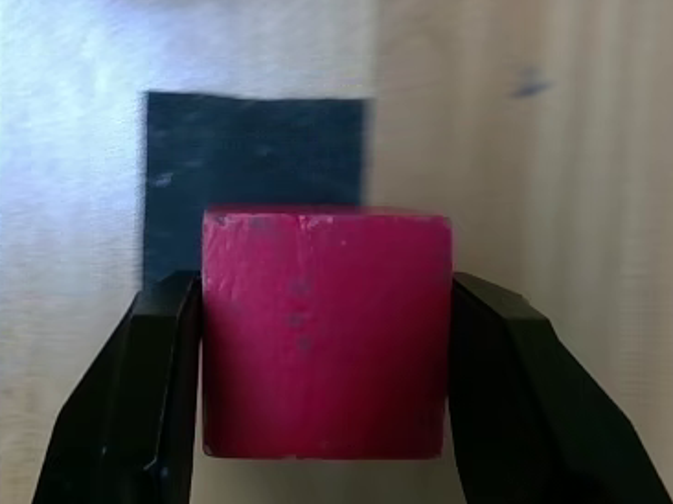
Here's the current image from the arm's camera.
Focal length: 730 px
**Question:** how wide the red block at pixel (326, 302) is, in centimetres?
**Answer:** The red block at pixel (326, 302) is approximately 4.1cm in width.

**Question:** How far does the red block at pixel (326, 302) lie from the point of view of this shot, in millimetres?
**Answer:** The camera is separated from the red block at pixel (326, 302) by 122mm.

